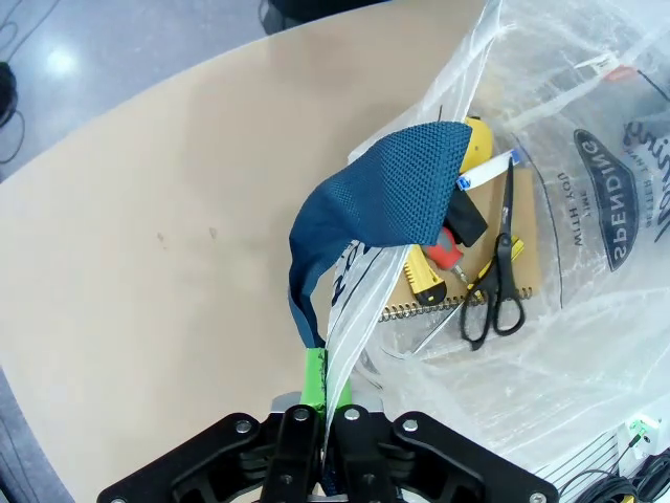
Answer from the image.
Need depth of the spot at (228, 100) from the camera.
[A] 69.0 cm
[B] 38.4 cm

B

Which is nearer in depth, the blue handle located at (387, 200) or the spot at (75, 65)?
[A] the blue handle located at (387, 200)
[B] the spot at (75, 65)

A

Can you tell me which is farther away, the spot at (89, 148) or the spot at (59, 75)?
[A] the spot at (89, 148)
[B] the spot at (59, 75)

B

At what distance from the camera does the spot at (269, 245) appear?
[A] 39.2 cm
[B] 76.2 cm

A

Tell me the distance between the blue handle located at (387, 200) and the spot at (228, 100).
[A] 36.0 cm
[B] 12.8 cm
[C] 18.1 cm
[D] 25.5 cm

A

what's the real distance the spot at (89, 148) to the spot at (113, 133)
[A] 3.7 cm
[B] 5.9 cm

A

